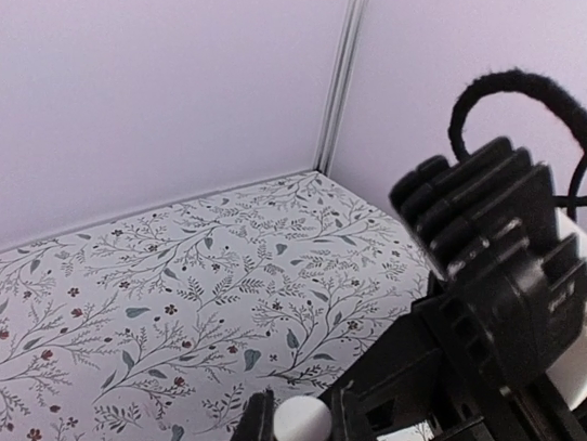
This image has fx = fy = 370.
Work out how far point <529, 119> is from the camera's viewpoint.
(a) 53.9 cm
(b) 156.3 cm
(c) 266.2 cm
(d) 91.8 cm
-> a
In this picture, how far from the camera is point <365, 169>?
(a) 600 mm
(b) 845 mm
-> b
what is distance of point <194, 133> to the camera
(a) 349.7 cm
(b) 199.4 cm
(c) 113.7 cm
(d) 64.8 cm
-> d
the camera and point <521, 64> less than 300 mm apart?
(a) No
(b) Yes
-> a
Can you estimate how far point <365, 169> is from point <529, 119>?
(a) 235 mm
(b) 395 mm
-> b
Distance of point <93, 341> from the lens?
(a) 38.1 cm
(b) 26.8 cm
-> a
